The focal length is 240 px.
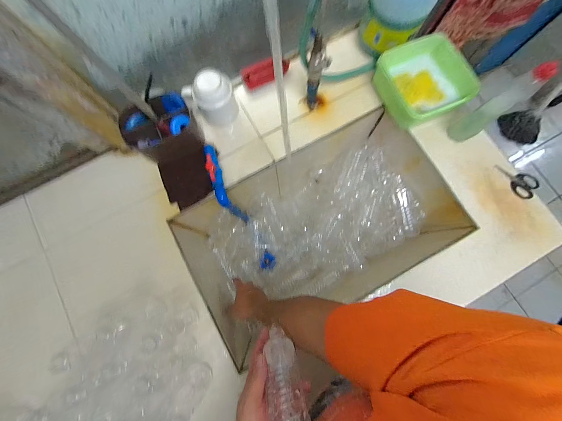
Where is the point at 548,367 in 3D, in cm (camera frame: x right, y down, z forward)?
(14.9, 8.7, 13.3)

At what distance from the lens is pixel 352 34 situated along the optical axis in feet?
2.270

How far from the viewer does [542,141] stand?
1689 mm

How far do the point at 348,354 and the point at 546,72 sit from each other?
59.6cm

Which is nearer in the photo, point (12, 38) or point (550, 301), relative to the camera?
point (12, 38)

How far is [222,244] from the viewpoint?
2.641ft

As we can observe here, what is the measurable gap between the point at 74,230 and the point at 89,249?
59mm

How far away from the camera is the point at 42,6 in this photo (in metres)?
0.317

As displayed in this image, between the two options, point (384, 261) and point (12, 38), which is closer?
point (12, 38)

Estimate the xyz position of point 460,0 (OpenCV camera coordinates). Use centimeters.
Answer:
(63.9, -74.8, 85.2)

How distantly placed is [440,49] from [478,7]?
1.654 ft

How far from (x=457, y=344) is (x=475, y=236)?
572 millimetres

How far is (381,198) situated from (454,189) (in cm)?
18.0

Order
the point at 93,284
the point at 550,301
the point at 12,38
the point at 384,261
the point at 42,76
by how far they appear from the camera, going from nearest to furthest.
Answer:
the point at 12,38, the point at 42,76, the point at 93,284, the point at 384,261, the point at 550,301

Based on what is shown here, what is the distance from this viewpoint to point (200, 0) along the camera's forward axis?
17.67 inches

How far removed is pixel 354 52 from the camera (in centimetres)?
71.9

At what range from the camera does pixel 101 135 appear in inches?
22.07

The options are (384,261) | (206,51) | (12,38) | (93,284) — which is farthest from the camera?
(384,261)

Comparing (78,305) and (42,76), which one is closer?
(42,76)

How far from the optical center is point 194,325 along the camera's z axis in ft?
1.785

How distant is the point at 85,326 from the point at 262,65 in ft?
2.528

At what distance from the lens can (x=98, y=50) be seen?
1.416ft

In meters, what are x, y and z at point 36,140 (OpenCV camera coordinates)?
(-0.542, -0.156, 0.532)
